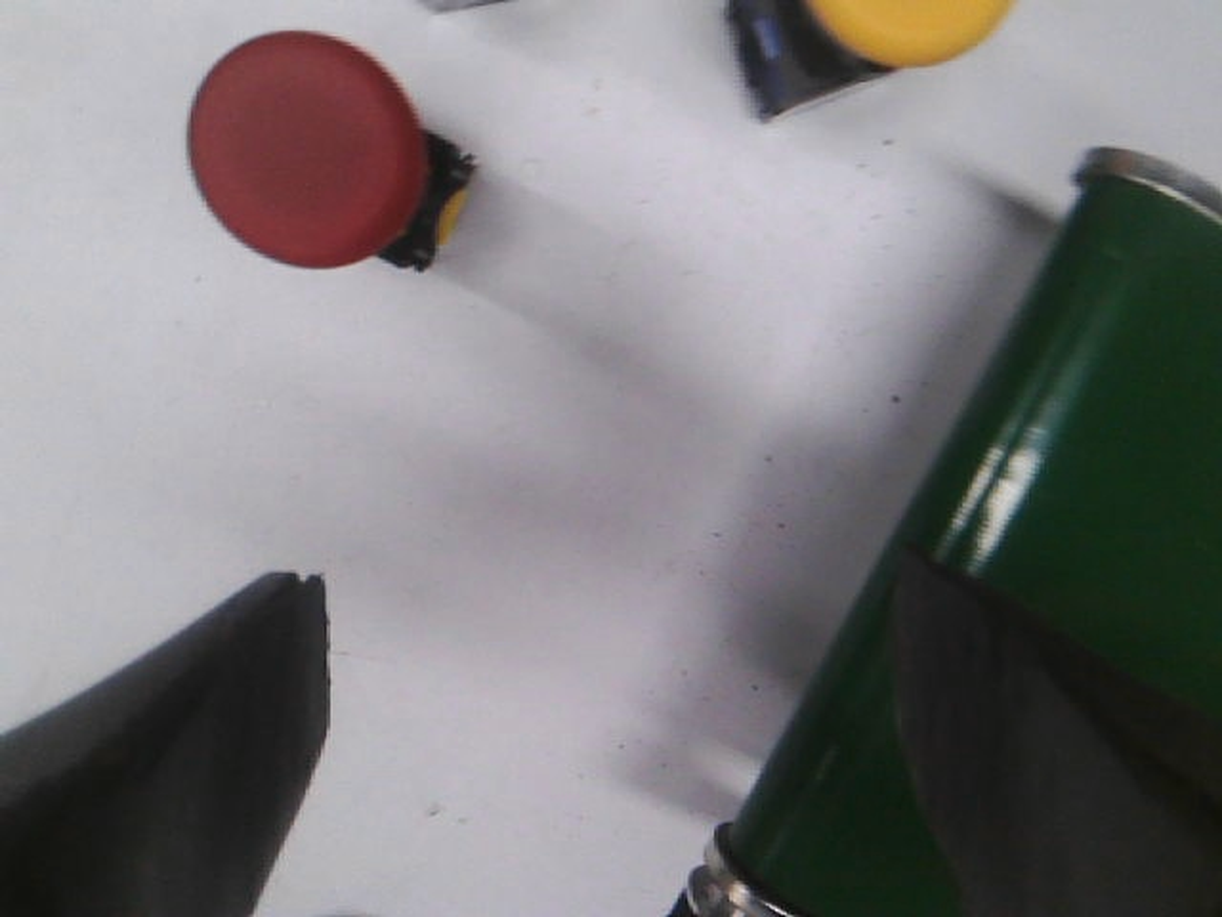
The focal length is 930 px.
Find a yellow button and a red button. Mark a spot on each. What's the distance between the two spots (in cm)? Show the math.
Yellow button: pixel (892, 33), depth ≈ 15.8 cm
Red button: pixel (308, 138), depth ≈ 15.5 cm
Gap across the image ≈ 9.9 cm
Depth gap = 15.8 − 15.5 = 0.3 cm
Total distance = √(gap across the image² + depth gap²) = √(9.9² + 0.3²) = 9.9 cm
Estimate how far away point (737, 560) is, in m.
0.246
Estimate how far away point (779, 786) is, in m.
0.187
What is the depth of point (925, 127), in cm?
23.3
